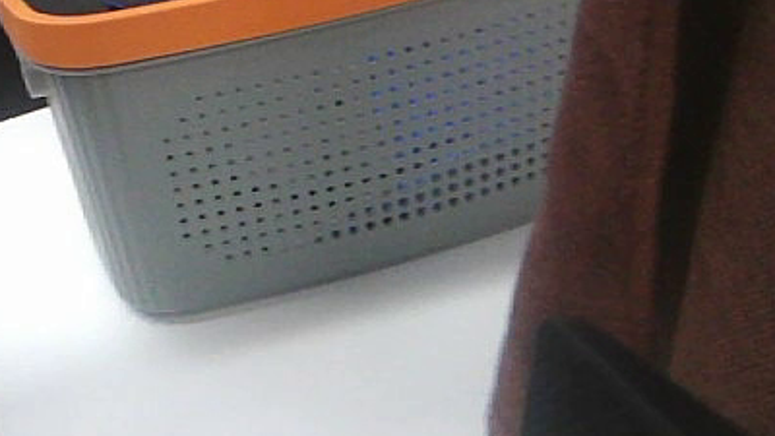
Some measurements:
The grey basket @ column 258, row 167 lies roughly 12.4 inches from the fingertips.
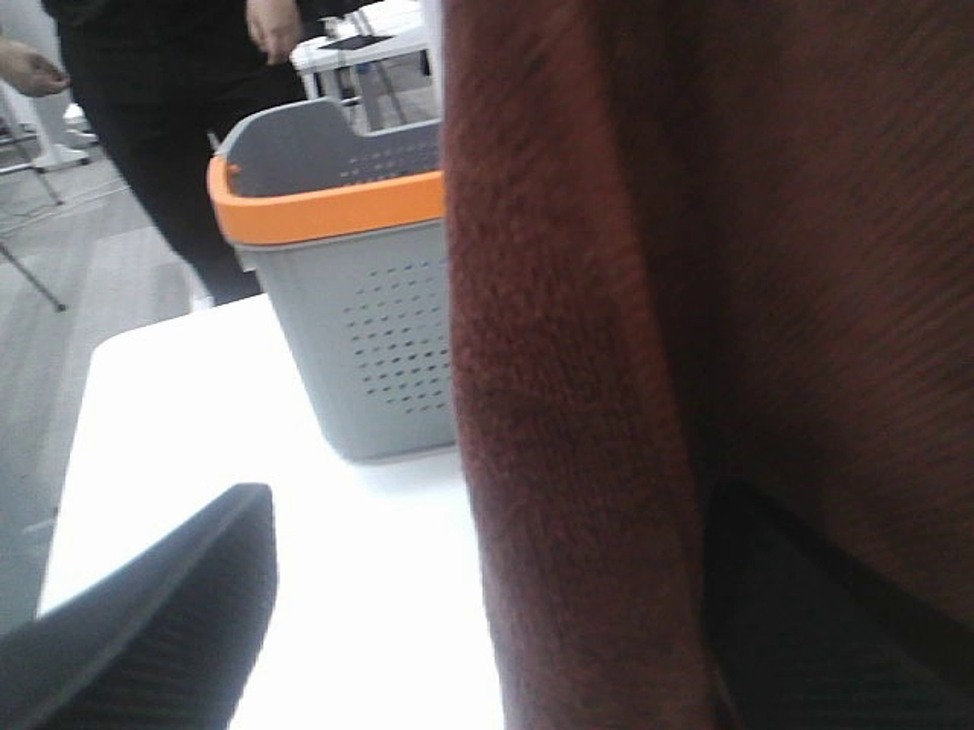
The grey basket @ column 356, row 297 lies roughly 9.5 inches from the fingertips.
